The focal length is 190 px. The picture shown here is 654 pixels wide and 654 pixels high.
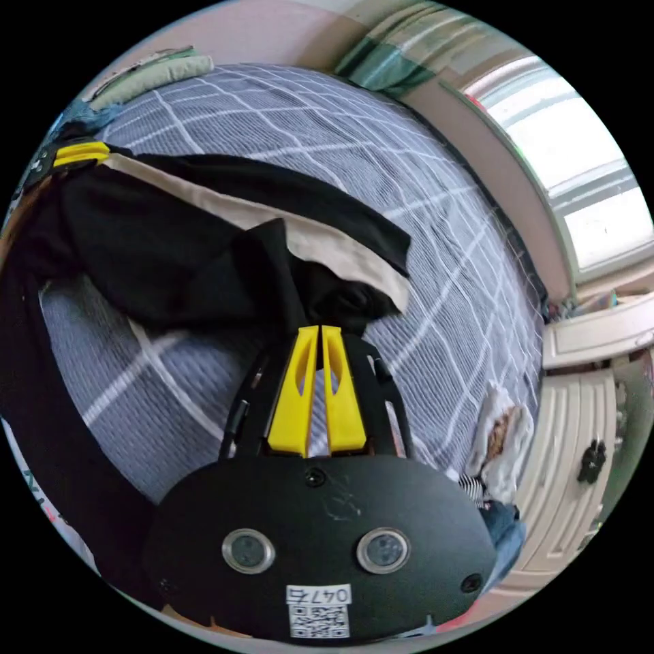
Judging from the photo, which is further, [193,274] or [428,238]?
[428,238]

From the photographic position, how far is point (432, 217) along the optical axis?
0.340m

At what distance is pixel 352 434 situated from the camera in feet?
0.204

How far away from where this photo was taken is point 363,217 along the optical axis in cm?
22.6

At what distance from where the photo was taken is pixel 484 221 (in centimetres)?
55.2

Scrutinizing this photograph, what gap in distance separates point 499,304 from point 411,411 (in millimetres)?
480

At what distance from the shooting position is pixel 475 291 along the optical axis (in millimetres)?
356

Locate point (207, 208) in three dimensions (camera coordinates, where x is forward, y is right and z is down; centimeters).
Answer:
(15.0, -12.6, -12.7)

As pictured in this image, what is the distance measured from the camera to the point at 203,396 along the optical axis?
13.3 centimetres

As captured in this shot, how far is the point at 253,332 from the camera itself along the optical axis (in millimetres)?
161

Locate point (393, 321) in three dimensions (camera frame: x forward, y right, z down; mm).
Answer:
(235, 83, -11)

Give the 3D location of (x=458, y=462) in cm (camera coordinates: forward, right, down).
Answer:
(25.4, 24.1, 24.5)

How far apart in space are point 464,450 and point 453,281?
33.2 cm

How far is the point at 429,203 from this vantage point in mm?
349

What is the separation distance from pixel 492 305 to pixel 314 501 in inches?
22.64

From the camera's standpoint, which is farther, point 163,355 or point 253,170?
point 253,170

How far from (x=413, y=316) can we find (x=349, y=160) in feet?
0.944

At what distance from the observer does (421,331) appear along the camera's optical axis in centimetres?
25.2

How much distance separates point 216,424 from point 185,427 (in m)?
0.030

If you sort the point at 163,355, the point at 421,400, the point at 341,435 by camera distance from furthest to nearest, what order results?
the point at 421,400, the point at 163,355, the point at 341,435

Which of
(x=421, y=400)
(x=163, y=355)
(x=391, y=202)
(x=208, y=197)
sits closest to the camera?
(x=163, y=355)

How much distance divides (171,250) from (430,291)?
346 mm

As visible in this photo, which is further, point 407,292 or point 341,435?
point 407,292
